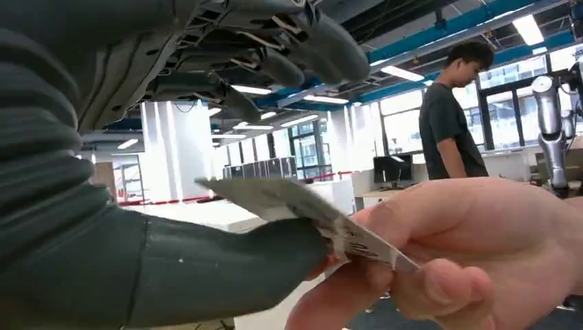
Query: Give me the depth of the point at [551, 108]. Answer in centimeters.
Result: 136.7cm
